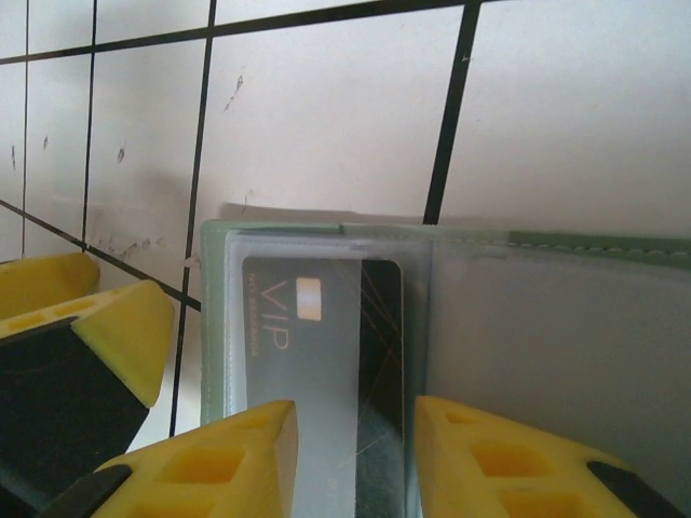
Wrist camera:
### In the picture, do the jaws of the gripper sit to the left or to the right of the card holder at (540, 324)?
left

### From the gripper's fingertips, is the black credit card at (324, 345) at most 6 cm away in a straight line? (Y/N)
Y.

### down or up in the image to bring the gripper closer to the card holder at (540, 324)?
up

